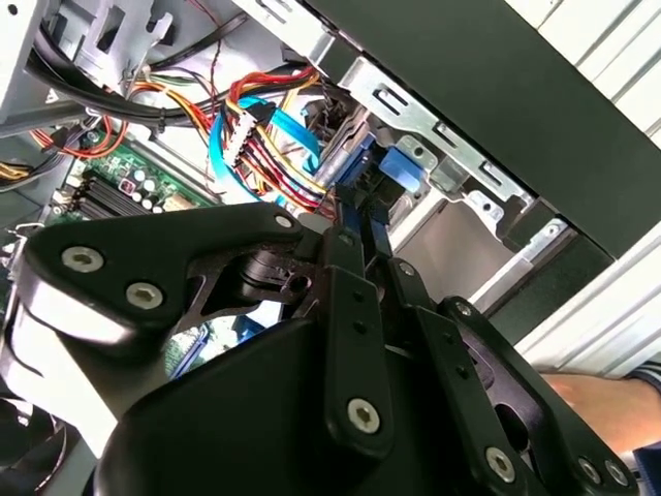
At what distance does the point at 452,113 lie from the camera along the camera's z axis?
0.136m

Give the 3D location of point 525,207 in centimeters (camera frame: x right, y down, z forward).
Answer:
(7.5, -1.5, 15.6)

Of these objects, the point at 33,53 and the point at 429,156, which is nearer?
the point at 429,156

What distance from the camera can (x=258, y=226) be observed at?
0.104 m

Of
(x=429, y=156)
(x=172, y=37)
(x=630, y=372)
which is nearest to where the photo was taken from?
(x=429, y=156)

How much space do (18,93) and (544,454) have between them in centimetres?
27.8

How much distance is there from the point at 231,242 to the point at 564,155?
0.118 meters

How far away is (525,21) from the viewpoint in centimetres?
12.4

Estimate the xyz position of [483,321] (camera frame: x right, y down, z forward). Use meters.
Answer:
(0.045, 0.022, 0.119)

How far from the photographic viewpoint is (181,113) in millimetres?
257

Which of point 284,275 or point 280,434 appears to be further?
point 284,275

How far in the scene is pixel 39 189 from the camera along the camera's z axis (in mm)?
340

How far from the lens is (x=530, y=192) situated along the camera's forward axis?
0.152 m

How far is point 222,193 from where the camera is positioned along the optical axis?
0.331 metres

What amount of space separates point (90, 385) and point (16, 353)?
0.021 meters

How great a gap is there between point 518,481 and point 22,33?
0.638 ft

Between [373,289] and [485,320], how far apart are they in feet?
0.146

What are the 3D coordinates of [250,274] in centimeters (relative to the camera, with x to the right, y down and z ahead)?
(-2.1, 0.8, 11.1)

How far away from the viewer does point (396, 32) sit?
0.418ft

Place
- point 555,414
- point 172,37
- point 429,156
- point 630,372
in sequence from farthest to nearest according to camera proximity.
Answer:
point 630,372 → point 172,37 → point 429,156 → point 555,414

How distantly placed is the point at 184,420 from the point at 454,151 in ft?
0.409

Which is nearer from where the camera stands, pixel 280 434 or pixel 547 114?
pixel 280 434

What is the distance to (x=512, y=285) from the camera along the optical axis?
0.547 feet
